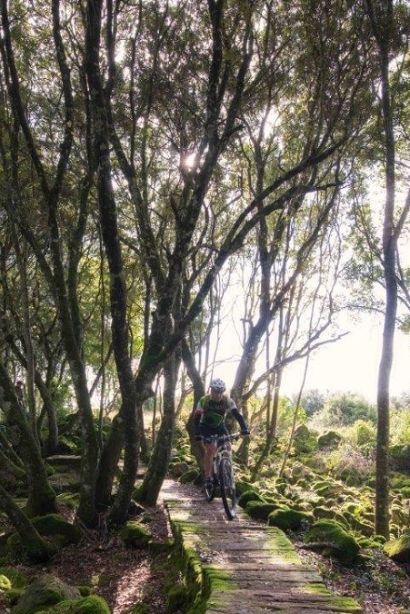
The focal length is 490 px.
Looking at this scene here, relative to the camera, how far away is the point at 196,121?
10368 millimetres

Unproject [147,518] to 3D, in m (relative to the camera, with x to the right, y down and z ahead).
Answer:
(-1.02, 3.77, 8.67)

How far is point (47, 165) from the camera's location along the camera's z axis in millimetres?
12342

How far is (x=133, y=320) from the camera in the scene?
2232cm

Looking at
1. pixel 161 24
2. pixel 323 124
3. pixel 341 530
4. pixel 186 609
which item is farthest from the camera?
pixel 323 124

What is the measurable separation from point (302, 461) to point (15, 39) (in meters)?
15.8

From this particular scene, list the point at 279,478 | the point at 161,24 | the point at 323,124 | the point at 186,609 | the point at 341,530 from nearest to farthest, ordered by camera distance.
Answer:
the point at 186,609 → the point at 341,530 → the point at 161,24 → the point at 323,124 → the point at 279,478

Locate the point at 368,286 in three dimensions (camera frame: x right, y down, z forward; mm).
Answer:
(4445, -551, 13183)

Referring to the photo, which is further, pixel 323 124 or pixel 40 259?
pixel 323 124

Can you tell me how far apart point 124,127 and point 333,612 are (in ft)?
28.6

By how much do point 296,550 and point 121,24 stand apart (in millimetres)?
9916

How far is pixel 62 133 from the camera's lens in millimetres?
11105

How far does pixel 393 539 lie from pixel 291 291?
29.1 feet

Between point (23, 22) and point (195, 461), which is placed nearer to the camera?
point (23, 22)

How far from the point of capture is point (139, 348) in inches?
859

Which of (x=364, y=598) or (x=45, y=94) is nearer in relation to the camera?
(x=364, y=598)

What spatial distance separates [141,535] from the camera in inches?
306

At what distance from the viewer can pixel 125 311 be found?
24.2 ft

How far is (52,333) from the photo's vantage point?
1898 cm

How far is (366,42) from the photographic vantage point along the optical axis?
9.68m

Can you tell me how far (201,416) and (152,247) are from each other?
300 centimetres

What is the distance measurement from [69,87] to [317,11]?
5.04 m

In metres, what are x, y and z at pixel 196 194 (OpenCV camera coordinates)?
(-0.12, -1.63, 7.14)
